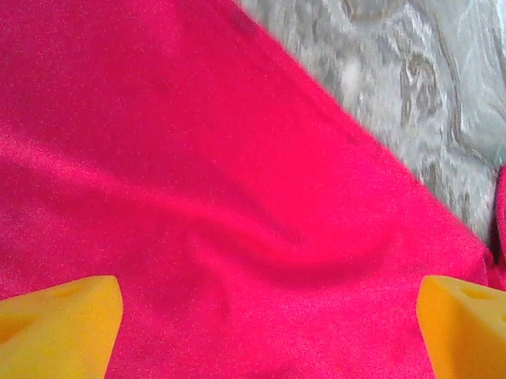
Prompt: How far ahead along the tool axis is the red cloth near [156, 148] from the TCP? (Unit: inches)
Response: 2.0 inches.

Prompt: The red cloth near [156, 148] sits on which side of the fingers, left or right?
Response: Left.

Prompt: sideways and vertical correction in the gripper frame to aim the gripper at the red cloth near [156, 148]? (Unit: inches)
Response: 1.6 inches to the left and 0.8 inches up.

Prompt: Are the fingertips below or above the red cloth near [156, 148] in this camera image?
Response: Below.

